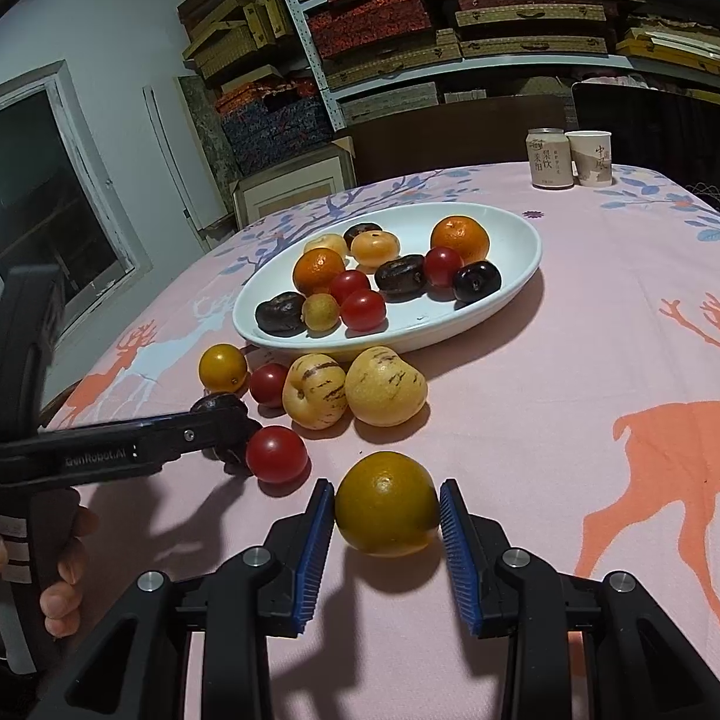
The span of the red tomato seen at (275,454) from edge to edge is 1.2 inches.
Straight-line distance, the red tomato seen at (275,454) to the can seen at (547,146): 19.7 inches.
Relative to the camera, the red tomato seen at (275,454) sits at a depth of 6.7 inches.
